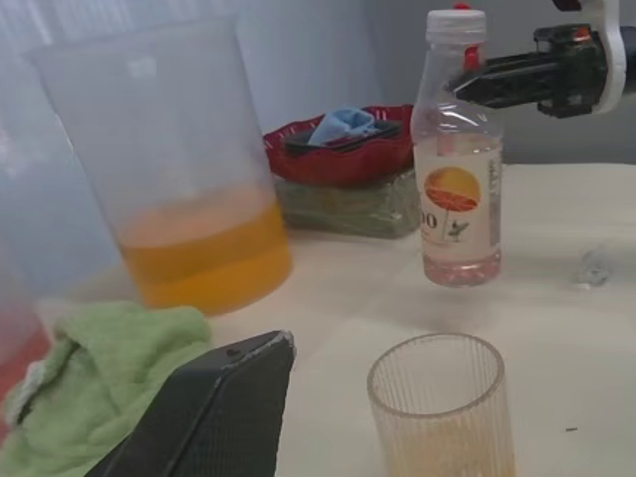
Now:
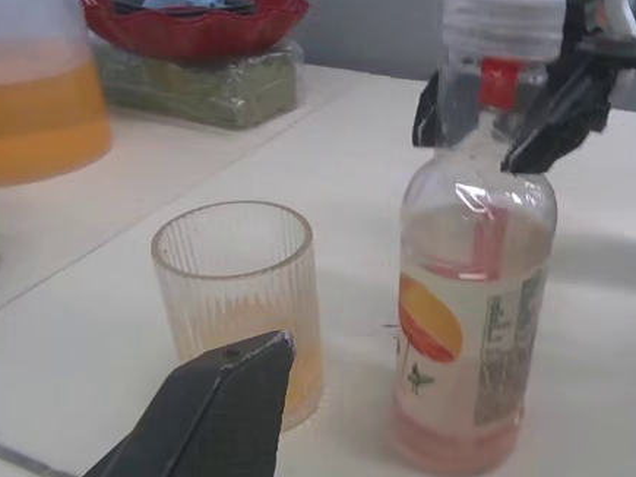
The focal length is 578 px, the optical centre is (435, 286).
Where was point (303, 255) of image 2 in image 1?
[497, 390]
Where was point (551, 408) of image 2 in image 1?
out of view
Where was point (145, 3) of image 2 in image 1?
[310, 141]
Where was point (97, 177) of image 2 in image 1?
[285, 299]
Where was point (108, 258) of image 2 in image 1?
[307, 376]
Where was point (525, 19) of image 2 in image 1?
moved
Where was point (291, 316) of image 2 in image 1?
[492, 442]
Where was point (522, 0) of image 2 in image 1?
moved
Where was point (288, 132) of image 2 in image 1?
hidden
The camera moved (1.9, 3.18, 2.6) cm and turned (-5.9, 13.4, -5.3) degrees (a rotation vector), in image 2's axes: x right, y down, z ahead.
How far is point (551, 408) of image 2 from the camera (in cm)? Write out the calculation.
In image 1: out of view, so can't triangulate
Estimated depth ≈ 30.7 cm
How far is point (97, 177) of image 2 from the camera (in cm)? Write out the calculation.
In image 1: (285, 299)
Lens distortion: small
With the camera's turn undone = (285, 299) rotated by (5.9, -13.4, 5.3) degrees = (130, 216)
Shift in y = 216 - 177 = 39 px
Pixels from centre = 216 - 286 = -70 px
Depth = (focal length * move down - pixels from centre * move ahead) / shift = (578 * 3.18 - (-70) * 2.6) / 39 = (1838.04 - (-182)) / 39 = 2020.04 / 39 = 51.8 cm
